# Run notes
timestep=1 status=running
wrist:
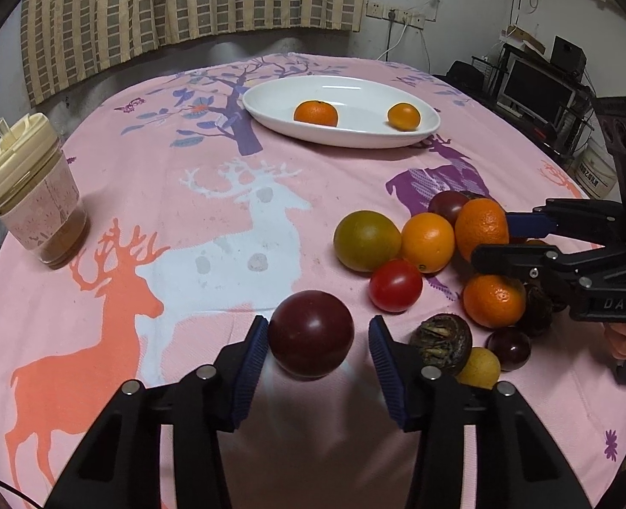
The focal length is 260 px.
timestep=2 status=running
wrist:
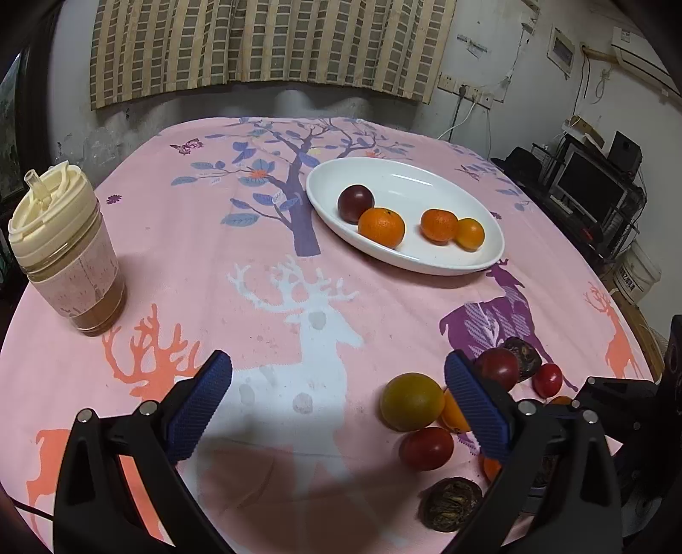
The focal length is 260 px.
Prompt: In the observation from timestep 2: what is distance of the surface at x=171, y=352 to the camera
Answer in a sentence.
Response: Relative to the camera, the surface at x=171, y=352 sits at a depth of 0.154m.

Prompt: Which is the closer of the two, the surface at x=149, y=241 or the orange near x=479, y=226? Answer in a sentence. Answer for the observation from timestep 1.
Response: Between the orange near x=479, y=226 and the surface at x=149, y=241, the nearer to the camera turns out to be the orange near x=479, y=226.

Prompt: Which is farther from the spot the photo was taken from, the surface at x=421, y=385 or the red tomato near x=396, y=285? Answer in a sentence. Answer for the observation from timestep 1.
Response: Ranking the surface at x=421, y=385 and the red tomato near x=396, y=285 by depth, the farther comes out as the red tomato near x=396, y=285.

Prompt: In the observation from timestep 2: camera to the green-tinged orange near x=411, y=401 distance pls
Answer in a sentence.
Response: The green-tinged orange near x=411, y=401 sits 0.135m from the camera.

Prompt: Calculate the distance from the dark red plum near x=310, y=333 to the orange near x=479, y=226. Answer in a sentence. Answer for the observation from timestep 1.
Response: The 3D distance between the dark red plum near x=310, y=333 and the orange near x=479, y=226 comes to 0.114m.

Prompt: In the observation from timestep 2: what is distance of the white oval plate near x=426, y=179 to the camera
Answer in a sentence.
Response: The camera sees the white oval plate near x=426, y=179 at a depth of 0.384m.

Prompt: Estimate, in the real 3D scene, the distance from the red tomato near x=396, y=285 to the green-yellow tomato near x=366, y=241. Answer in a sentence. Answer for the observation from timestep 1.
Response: The distance separating the red tomato near x=396, y=285 and the green-yellow tomato near x=366, y=241 is roughly 0.030m.

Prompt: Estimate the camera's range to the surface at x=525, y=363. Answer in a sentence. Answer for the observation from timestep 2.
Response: The distance from the camera to the surface at x=525, y=363 is 0.174m.

